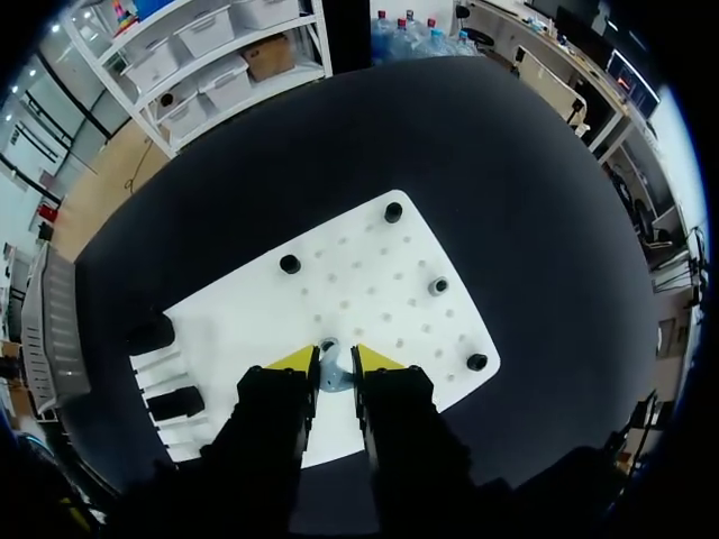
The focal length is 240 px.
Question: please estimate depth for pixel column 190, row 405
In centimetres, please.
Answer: about 11.0 centimetres

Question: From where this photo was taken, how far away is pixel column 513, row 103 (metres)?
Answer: about 0.215 metres

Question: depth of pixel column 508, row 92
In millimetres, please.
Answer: about 223 millimetres

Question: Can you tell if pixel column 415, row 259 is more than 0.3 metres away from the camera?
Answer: no

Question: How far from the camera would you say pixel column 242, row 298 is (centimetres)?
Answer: about 15.9 centimetres

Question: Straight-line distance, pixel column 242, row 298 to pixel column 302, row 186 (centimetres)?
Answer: about 10.0 centimetres

